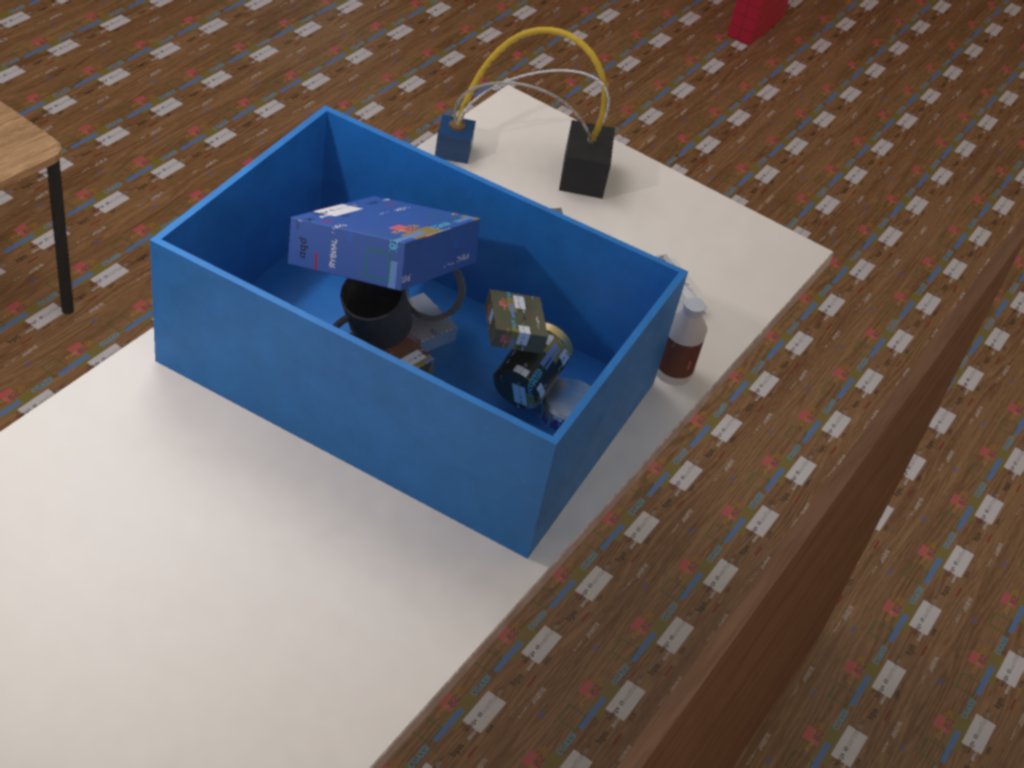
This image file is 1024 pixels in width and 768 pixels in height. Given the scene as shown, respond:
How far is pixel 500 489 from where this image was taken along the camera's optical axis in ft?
5.786

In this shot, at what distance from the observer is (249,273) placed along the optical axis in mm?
2086

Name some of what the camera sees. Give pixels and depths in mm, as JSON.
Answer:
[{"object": "box", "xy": [516, 321], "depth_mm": 1923}, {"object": "mug", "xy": [375, 313], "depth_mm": 1964}]

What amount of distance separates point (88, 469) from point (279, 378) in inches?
10.65

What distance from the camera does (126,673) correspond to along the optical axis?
1.615 metres

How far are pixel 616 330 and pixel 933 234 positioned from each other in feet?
7.258

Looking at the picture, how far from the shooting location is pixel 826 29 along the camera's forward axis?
4.714 m

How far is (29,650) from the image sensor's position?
63.67 inches

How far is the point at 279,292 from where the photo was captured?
6.899 feet

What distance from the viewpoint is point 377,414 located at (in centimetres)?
179.6

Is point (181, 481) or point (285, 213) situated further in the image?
point (285, 213)

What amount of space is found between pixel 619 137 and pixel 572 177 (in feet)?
5.800

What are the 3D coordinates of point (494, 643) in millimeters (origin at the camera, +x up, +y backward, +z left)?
(-512, -2773, 35)

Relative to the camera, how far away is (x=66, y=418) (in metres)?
1.872

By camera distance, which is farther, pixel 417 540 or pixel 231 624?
pixel 417 540

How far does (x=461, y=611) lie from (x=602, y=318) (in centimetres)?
52.2

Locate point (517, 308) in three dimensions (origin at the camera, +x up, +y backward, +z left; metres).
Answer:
(0.105, -1.949, -0.008)

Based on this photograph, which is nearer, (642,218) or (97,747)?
(97,747)
